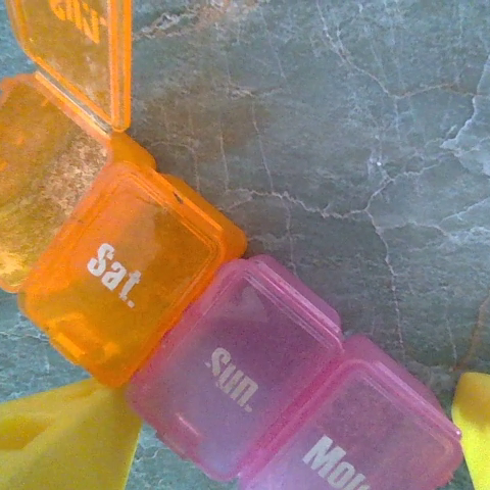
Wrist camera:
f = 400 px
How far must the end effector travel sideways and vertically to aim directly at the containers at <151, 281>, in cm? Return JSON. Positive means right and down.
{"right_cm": -2.9, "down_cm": -3.1}
